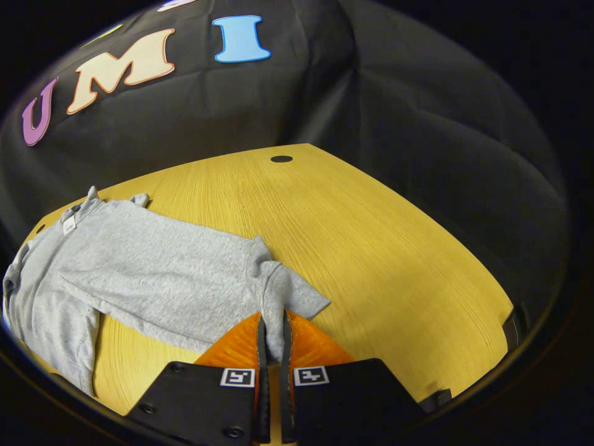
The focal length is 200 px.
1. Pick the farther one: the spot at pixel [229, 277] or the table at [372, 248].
The table at [372, 248]
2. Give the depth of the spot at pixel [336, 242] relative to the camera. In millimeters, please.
250 mm
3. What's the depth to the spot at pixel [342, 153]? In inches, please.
31.1 in
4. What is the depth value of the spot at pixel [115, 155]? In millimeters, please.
388 mm
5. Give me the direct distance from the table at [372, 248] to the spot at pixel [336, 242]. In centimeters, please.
4.9 cm
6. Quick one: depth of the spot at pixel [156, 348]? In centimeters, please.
10.9 cm
